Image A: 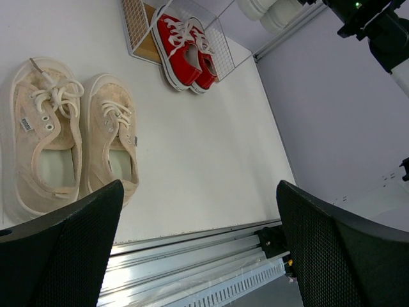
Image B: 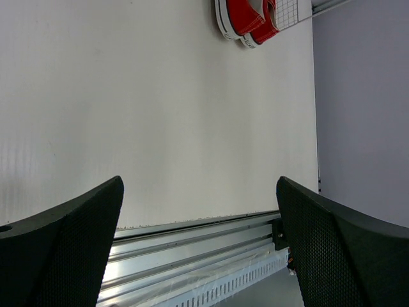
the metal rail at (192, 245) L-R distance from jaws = 1.6 centimetres to the left
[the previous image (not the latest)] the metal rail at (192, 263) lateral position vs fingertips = 1.9 centimetres to the left
